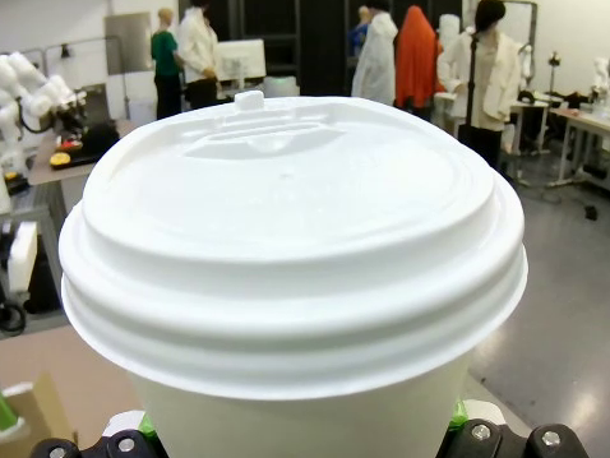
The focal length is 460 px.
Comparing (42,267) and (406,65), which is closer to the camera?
(42,267)

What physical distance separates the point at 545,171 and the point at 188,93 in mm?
3867

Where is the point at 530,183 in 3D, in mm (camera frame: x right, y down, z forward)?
(2304, -485, 4372)

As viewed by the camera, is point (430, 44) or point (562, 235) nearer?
point (562, 235)

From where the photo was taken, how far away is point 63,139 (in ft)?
7.176

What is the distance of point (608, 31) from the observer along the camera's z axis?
5.068 metres

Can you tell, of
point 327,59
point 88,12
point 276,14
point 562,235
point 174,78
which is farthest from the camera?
point 327,59

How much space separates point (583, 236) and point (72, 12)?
6243mm

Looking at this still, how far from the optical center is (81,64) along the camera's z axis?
5.364 metres

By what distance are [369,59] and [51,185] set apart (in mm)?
2496

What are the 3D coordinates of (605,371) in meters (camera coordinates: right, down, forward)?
(1.517, 0.694, 1.915)

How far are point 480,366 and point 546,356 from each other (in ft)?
1.294

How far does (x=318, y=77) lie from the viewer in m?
6.870

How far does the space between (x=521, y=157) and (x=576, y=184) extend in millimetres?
811

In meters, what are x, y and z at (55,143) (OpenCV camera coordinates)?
(-1.407, -0.499, 2.348)

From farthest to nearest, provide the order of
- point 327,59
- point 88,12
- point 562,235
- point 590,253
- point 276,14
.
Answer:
point 327,59 > point 276,14 > point 88,12 > point 562,235 > point 590,253

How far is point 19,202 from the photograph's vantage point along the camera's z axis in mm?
1972

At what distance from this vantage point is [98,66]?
5.490 m

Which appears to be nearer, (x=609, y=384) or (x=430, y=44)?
(x=609, y=384)

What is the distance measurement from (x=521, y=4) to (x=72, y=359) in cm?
766.1

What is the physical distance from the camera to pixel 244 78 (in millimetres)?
4888

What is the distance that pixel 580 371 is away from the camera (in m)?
1.941

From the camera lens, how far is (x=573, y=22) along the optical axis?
5519 mm
